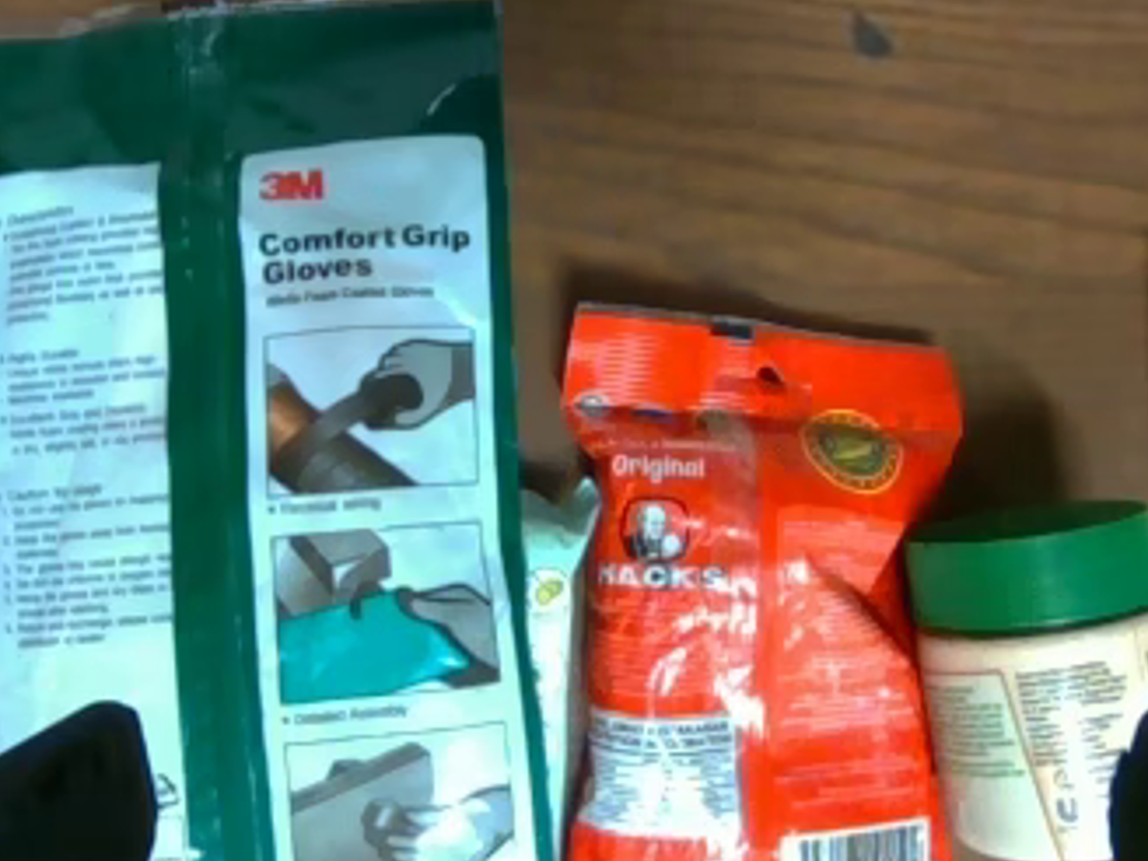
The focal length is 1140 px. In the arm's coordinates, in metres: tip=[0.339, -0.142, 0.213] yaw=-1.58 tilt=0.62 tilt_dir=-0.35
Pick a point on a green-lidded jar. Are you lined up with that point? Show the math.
Green-lidded jar: pixel (1034, 684)
Going straight down, the gripper lands at: (443, 601)
Error right in the picture: about 0.143 m
Error up in the picture: about -0.019 m
Picture right, in the arm's axes = (cos(yaw), sin(yaw)) = (cos(-1.58), sin(-1.58)) = (-0.009, -1.000)
Picture up, in the arm's axes = (-sin(yaw), cos(yaw)) = (1.000, -0.009)
Move = error right * picture right + error up * picture up = 0.143 * (-0.009, -1.000) + (-0.019) * (1.000, -0.009) = (-0.020, -0.143) m
Target = tip + move = (0.339, -0.142) + (-0.020, -0.143) = (0.319, -0.285) m
Length of the move = sqrt((-0.020)^2 + (-0.143)^2) = 0.144 m
Lined up (within 0.02 m)? 0.144 >= 0.02, so no
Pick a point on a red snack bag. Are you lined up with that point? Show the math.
Red snack bag: pixel (743, 610)
Going straight down, the gripper lands at: (443, 601)
Error right in the picture: about 0.078 m
Error up in the picture: about -0.003 m
Picture right, in the arm's axes = (cos(yaw), sin(yaw)) = (cos(-1.58), sin(-1.58)) = (-0.009, -1.000)
Picture up, in the arm's axes = (-sin(yaw), cos(yaw)) = (1.000, -0.009)
Move = error right * picture right + error up * picture up = 0.078 * (-0.009, -1.000) + (-0.003) * (1.000, -0.009) = (-0.004, -0.078) m
Target = tip + move = (0.339, -0.142) + (-0.004, -0.078) = (0.335, -0.220) m
Length of the move = sqrt((-0.004)^2 + (-0.078)^2) = 0.078 m
Lined up (within 0.02 m)? 0.078 >= 0.02, so no
